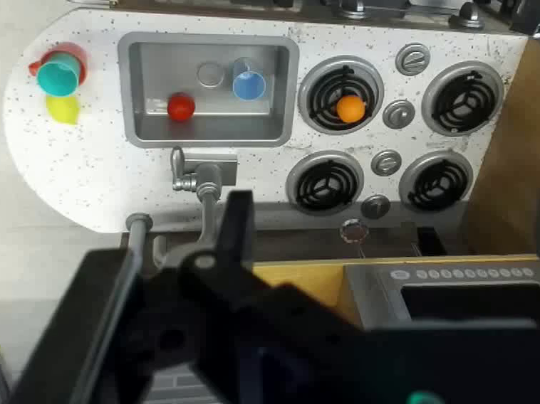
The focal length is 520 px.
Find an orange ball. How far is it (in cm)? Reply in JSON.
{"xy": [351, 106], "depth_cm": 75.9}
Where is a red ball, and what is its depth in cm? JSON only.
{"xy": [180, 107], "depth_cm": 80.2}
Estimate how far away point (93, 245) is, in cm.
156.7
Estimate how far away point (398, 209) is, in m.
0.902
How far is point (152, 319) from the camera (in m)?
0.110
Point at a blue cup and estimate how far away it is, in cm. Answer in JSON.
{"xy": [60, 72], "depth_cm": 65.7}
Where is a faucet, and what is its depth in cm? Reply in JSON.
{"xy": [202, 182], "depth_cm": 75.5}
